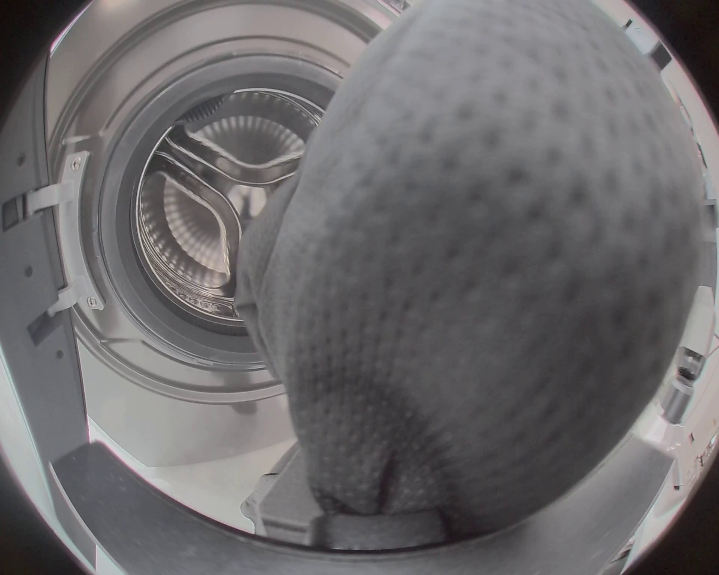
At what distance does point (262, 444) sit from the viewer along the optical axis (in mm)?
304

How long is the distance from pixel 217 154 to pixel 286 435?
584 millimetres

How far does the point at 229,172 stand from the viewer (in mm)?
301

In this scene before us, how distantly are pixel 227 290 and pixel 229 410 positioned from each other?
299 mm

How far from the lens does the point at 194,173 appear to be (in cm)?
26.4

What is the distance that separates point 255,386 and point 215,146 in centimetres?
42.7

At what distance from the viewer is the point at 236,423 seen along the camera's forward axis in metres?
0.231

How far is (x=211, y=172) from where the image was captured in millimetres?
281

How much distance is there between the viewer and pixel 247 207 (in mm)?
355

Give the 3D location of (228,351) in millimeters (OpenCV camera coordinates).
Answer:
(-151, 74, 192)

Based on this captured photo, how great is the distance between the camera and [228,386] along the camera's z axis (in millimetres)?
199

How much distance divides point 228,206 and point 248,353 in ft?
0.996

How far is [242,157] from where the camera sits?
0.302m

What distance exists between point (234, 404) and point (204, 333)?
10.9 centimetres

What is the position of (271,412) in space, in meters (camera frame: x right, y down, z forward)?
(-0.144, 0.203, 0.266)

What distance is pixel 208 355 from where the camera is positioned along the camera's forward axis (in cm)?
17.3

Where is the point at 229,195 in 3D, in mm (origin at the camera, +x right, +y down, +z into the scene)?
(-261, -184, 323)

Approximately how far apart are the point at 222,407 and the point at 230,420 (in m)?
0.040
